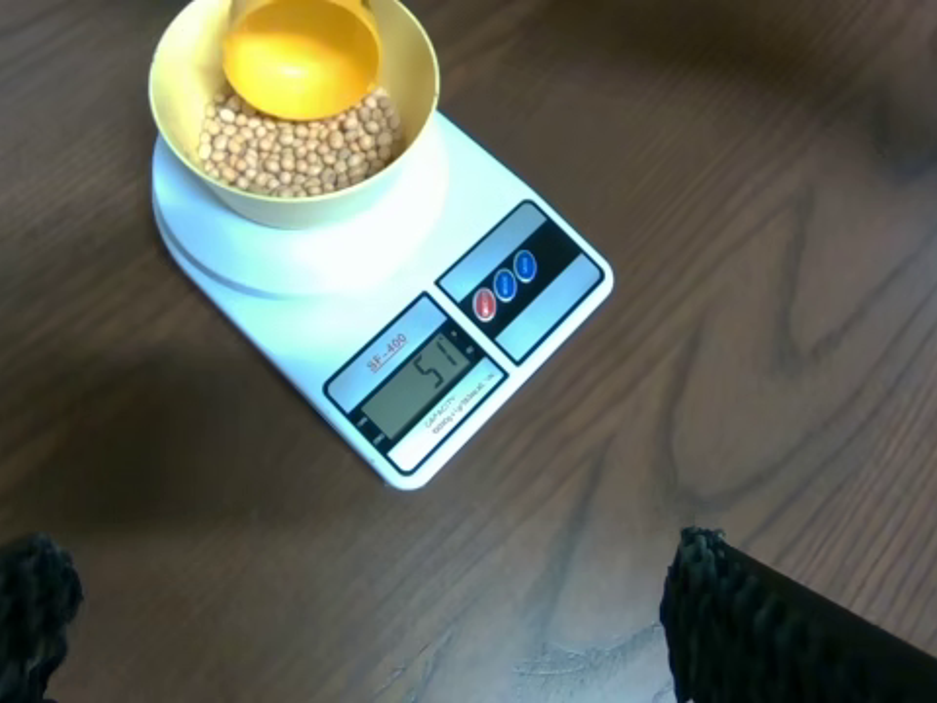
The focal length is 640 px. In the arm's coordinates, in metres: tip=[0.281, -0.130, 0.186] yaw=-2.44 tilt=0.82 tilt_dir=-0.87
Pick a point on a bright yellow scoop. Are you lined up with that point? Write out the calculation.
Bright yellow scoop: pixel (303, 41)
Going straight down, the gripper lands at: (368, 588)
Gap right in the picture ≈ -0.031 m
Gap up in the picture ≈ 0.212 m
Picture right, in the arm's axes = (cos(yaw), sin(yaw)) = (cos(-2.44), sin(-2.44)) = (-0.764, -0.645)
Picture up, in the arm's axes = (-sin(yaw), cos(yaw)) = (0.645, -0.764)
Move = gap right · picture right + gap up · picture up = -0.031 · (-0.764, -0.645) + 0.212 · (0.645, -0.764) = (0.160, -0.142) m
Target = tip + move = (0.281, -0.130) + (0.160, -0.142) = (0.441, -0.272) m
Distance to move = √(0.160² + (-0.142)²) = 0.214 m
Lined up (within 0.02 m)? 0.214 ≥ 0.02, so no
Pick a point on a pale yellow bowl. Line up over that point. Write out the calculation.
Pale yellow bowl: pixel (186, 69)
Going straight down, the gripper lands at: (368, 588)
Gap right in the picture ≈ -0.084 m
Gap up in the picture ≈ 0.214 m
Picture right, in the arm's axes = (cos(yaw), sin(yaw)) = (cos(-2.44), sin(-2.44)) = (-0.764, -0.645)
Picture up, in the arm's axes = (-sin(yaw), cos(yaw)) = (0.645, -0.764)
Move = gap right · picture right + gap up · picture up = -0.084 · (-0.764, -0.645) + 0.214 · (0.645, -0.764) = (0.202, -0.109) m
Target = tip + move = (0.281, -0.130) + (0.202, -0.109) = (0.483, -0.239) m
Distance to move = √(0.202² + (-0.109)²) = 0.230 m
Already lined up (within 0.02 m)? 0.230 ≥ 0.02, so no
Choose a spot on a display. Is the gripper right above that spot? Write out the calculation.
Display: pixel (438, 364)
Going straight down, the gripper lands at: (368, 588)
Gap right in the picture ≈ 0.030 m
Gap up in the picture ≈ 0.096 m
Picture right, in the arm's axes = (cos(yaw), sin(yaw)) = (cos(-2.44), sin(-2.44)) = (-0.764, -0.645)
Picture up, in the arm's axes = (-sin(yaw), cos(yaw)) = (0.645, -0.764)
Move = gap right · picture right + gap up · picture up = 0.030 · (-0.764, -0.645) + 0.096 · (0.645, -0.764) = (0.039, -0.093) m
Target = tip + move = (0.281, -0.130) + (0.039, -0.093) = (0.320, -0.223) m
Distance to move = √(0.039² + (-0.093)²) = 0.101 m
Lined up (within 0.02 m)? 0.101 ≥ 0.02, so no
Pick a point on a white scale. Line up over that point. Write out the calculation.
White scale: pixel (407, 305)
Going straight down, the gripper lands at: (368, 588)
Gap right in the picture ≈ 0.016 m
Gap up in the picture ≈ 0.123 m
Picture right, in the arm's axes = (cos(yaw), sin(yaw)) = (cos(-2.44), sin(-2.44)) = (-0.764, -0.645)
Picture up, in the arm's axes = (-sin(yaw), cos(yaw)) = (0.645, -0.764)
Move = gap right · picture right + gap up · picture up = 0.016 · (-0.764, -0.645) + 0.123 · (0.645, -0.764) = (0.067, -0.104) m
Target = tip + move = (0.281, -0.130) + (0.067, -0.104) = (0.348, -0.234) m
Distance to move = √(0.067² + (-0.104)²) = 0.124 m
Already lined up (within 0.02 m)? 0.124 ≥ 0.02, so no
